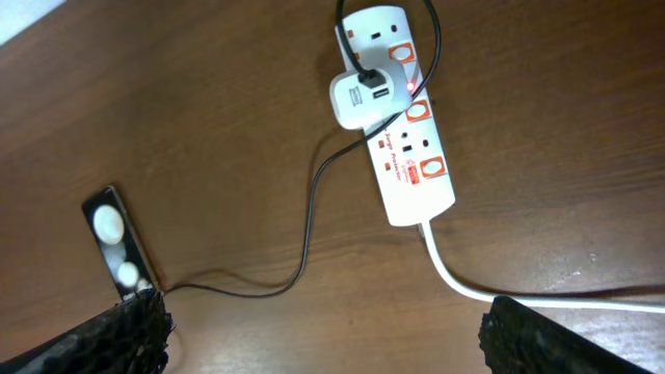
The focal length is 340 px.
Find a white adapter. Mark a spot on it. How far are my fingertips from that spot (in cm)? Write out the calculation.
Where the fingertips would meet: at (328, 309), depth ≈ 9.5 cm
White adapter: at (368, 99), depth ≈ 28.9 cm
Forward = object depth - fingertip depth = 28.9 - 9.5 = 19.4 cm
Right of the fingertips ≈ 3.3 cm
Down from the fingertips ≈ -10.9 cm
Distance = sqrt(forward^2 + right^2 + down^2) = sqrt(19.4^2 + 3.3^2 + (-10.9)^2) = 22.5 cm
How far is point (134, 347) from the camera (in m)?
0.080
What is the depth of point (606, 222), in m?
0.298
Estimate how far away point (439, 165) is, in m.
0.312
